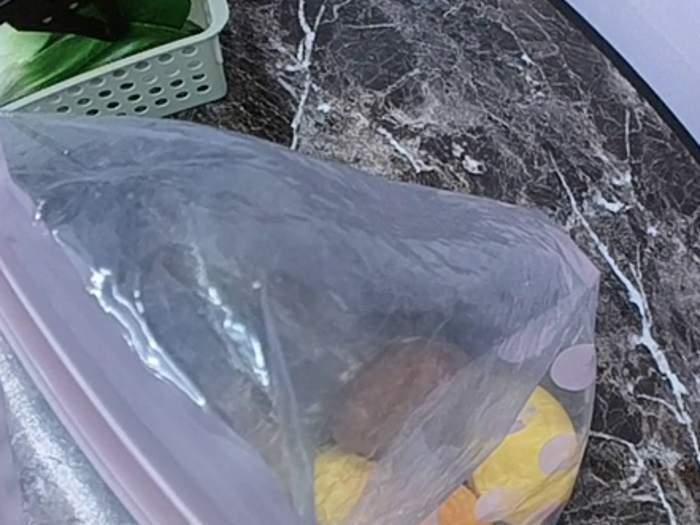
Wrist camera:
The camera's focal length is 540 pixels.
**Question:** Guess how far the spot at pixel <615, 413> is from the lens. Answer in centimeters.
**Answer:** 32.4

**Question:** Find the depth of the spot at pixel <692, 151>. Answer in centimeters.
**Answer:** 38.3

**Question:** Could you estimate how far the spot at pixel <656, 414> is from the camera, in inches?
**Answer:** 12.8

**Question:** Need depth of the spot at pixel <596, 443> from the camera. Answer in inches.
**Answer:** 12.5

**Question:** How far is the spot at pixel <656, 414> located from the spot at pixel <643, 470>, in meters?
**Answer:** 0.039

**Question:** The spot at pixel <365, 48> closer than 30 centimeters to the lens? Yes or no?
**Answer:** no

